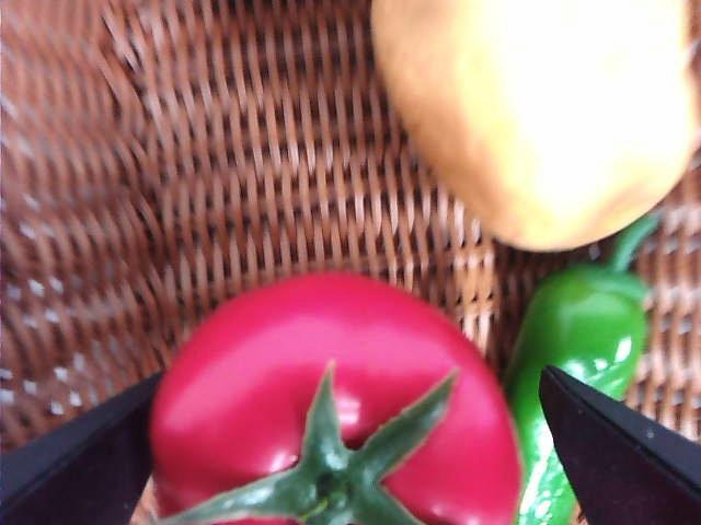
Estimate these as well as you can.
Query: please estimate depth for the round glossy red tomato at (328, 409)
a. 9.2 centimeters
b. 16.4 centimeters
Result: a.
Query: Estimate the camera's range to the orange-yellow fruit at (536, 111).
a. 10.4 centimeters
b. 6.8 centimeters
Result: a.
Query: What's the range from the camera to the green pepper at (576, 360)?
a. 13.4 centimeters
b. 27.8 centimeters
Result: a.
